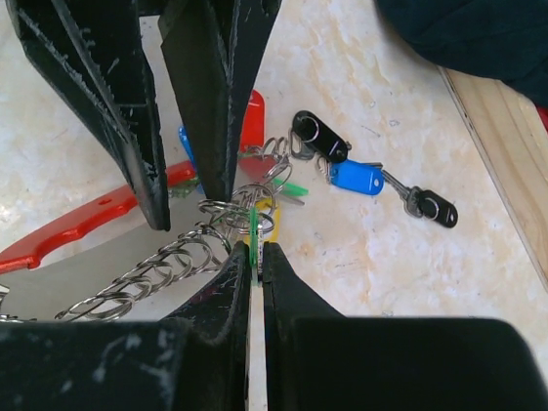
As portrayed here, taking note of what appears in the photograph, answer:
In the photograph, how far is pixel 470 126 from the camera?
0.344 meters

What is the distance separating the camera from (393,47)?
1.036ft

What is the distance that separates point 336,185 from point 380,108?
0.079m

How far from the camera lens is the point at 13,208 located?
0.652 ft

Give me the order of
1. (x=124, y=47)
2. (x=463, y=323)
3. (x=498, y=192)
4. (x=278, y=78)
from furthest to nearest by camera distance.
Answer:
(x=498, y=192) → (x=278, y=78) → (x=124, y=47) → (x=463, y=323)

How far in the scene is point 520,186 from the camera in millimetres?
340

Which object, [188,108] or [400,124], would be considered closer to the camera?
[188,108]

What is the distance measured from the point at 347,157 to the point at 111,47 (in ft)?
0.726

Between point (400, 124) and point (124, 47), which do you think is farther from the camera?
point (400, 124)

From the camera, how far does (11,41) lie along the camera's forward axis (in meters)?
0.202

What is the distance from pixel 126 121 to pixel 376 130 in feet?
0.775

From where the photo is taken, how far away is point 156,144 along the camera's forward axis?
116 mm

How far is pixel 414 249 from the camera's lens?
313 mm

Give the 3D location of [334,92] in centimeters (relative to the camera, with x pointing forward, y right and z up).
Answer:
(28.8, 4.6, 8.6)

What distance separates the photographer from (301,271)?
10.55 inches

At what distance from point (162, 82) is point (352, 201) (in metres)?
0.157

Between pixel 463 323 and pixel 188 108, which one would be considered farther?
pixel 188 108

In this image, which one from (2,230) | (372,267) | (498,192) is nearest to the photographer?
(2,230)

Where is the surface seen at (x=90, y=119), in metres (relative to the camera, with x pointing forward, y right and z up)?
(0.131, -0.064, 0.030)

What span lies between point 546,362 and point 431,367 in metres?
0.447

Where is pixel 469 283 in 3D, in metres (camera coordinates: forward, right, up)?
(0.337, 0.172, -0.069)

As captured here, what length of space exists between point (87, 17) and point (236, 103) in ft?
0.163

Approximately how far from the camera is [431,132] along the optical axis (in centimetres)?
32.8
